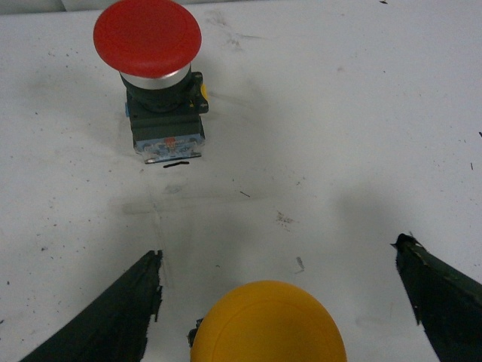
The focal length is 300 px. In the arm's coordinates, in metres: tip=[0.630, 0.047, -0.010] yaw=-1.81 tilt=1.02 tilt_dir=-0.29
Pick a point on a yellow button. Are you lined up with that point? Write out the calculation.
Yellow button: pixel (267, 325)
Going straight down, the gripper lands at: (248, 282)
Error right in the picture ~ -0.003 m
Error up in the picture ~ -0.023 m
Picture right, in the arm's axes = (cos(yaw), sin(yaw)) = (cos(-1.81), sin(-1.81)) = (-0.237, -0.972)
Picture up, in the arm's axes = (-sin(yaw), cos(yaw)) = (0.972, -0.237)
Move = error right * picture right + error up * picture up = -0.003 * (-0.237, -0.972) + (-0.023) * (0.972, -0.237) = (-0.022, 0.008) m
New position = tip + move = (0.630, 0.047) + (-0.022, 0.008) = (0.608, 0.055) m
Length of the move = sqrt((-0.022)**2 + 0.008**2) = 0.023 m
Lined up (within 0.02 m)? 0.023 >= 0.02, so no
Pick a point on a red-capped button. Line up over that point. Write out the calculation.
Red-capped button: pixel (148, 38)
Going straight down, the gripper lands at: (248, 282)
Error right in the picture ~ -0.044 m
Error up in the picture ~ 0.072 m
Picture right, in the arm's axes = (cos(yaw), sin(yaw)) = (cos(-1.81), sin(-1.81)) = (-0.237, -0.972)
Picture up, in the arm's axes = (-sin(yaw), cos(yaw)) = (0.972, -0.237)
Move = error right * picture right + error up * picture up = -0.044 * (-0.237, -0.972) + 0.072 * (0.972, -0.237) = (0.080, 0.026) m
New position = tip + move = (0.630, 0.047) + (0.080, 0.026) = (0.710, 0.073) m
Length of the move = sqrt(0.080**2 + 0.026**2) = 0.084 m
Lined up before the move (within 0.02 m)? 0.084 >= 0.02, so no
